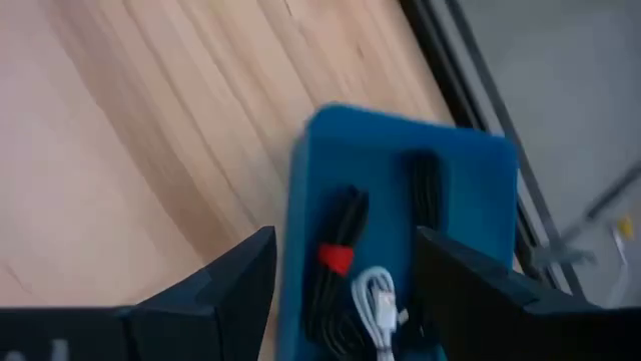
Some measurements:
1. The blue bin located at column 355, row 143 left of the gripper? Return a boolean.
false
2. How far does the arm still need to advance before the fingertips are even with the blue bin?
7.3 inches
